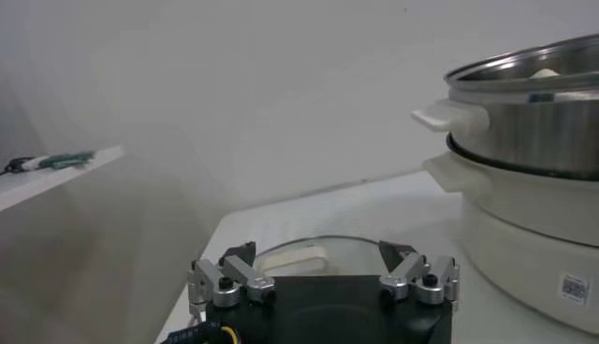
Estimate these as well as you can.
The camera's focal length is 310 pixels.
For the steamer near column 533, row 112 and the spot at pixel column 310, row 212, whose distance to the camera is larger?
The spot at pixel column 310, row 212.

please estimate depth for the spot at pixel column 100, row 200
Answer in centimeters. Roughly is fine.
Approximately 68cm.

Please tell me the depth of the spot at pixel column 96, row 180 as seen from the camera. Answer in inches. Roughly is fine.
Approximately 26in.

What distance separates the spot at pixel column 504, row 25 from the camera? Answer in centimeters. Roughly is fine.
Approximately 58cm.

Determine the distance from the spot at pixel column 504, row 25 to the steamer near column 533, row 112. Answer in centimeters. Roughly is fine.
Approximately 48cm.

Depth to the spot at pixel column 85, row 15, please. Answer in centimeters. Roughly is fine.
Approximately 56cm.

